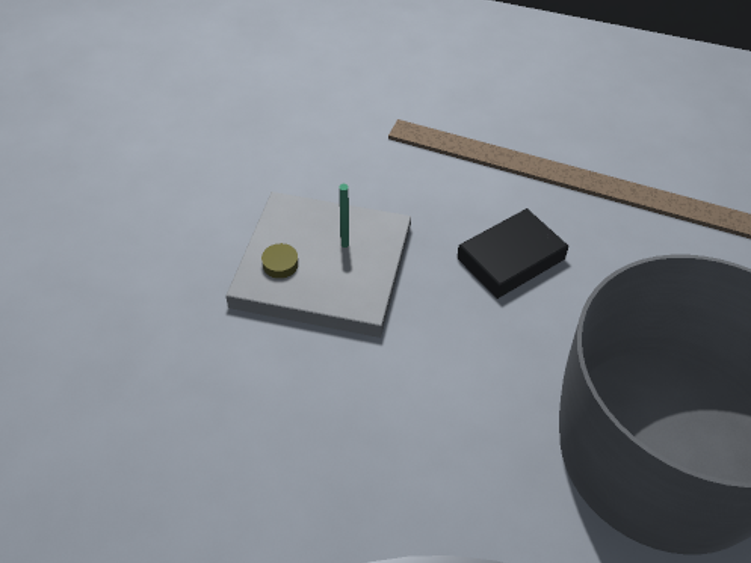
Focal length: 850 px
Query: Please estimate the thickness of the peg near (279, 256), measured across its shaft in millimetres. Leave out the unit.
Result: 19
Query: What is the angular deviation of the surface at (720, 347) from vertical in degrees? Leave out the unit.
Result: 6
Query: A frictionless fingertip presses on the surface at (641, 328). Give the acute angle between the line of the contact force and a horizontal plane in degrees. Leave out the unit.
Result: 6
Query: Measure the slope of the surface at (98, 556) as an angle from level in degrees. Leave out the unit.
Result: 0
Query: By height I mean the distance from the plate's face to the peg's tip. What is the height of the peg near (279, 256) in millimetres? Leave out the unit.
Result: 6
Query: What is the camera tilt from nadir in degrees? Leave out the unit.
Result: 39
